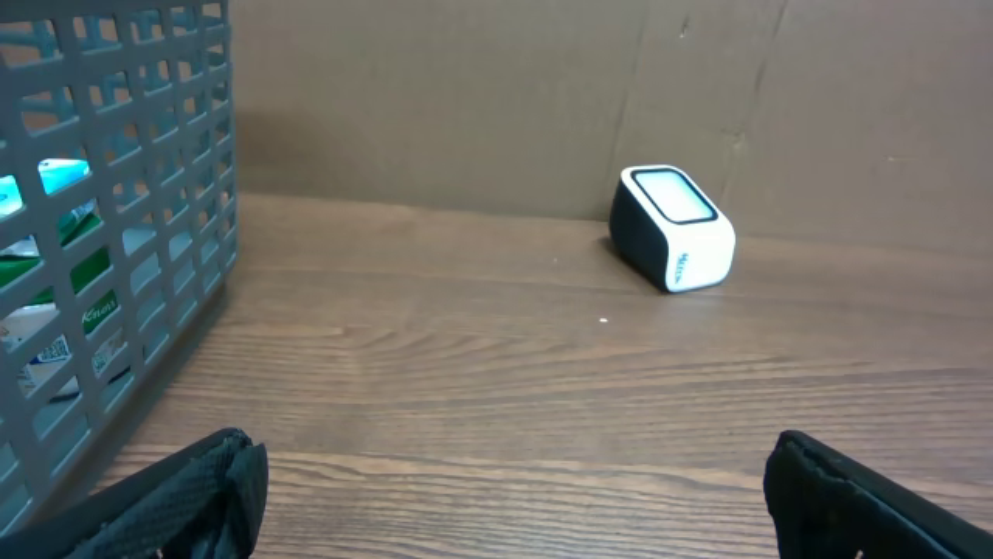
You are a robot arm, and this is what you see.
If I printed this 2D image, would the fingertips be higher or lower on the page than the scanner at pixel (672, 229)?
Lower.
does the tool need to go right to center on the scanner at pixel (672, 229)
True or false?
True.
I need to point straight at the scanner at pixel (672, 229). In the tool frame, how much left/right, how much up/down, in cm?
Right by 16.4 centimetres and down by 9.3 centimetres.
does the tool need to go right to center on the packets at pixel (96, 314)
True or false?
False.
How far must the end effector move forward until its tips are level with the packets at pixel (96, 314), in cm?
About 13.1 centimetres.
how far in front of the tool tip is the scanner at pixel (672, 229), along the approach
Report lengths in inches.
About 14.9 inches.
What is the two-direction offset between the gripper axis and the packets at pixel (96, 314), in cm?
Left by 18.7 centimetres and down by 4.5 centimetres.
